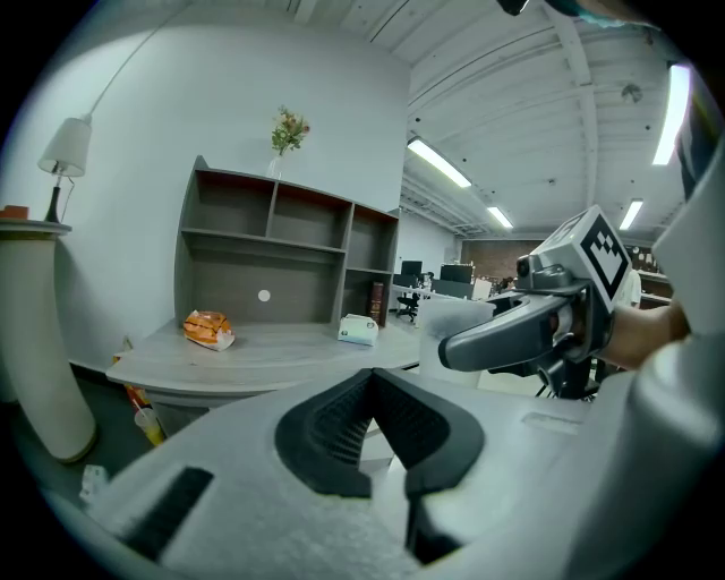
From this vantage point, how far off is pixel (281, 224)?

I'd estimate 655 millimeters.

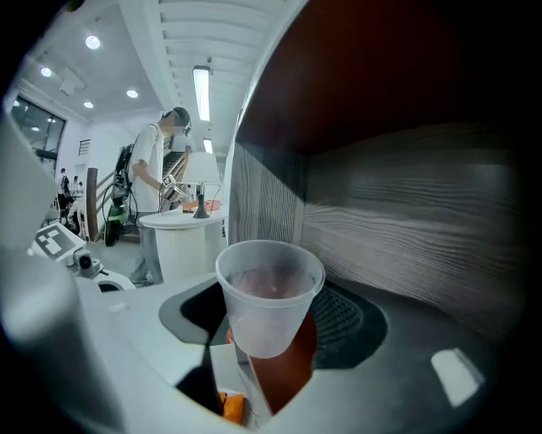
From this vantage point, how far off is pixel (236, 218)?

I'd estimate 185 millimeters.

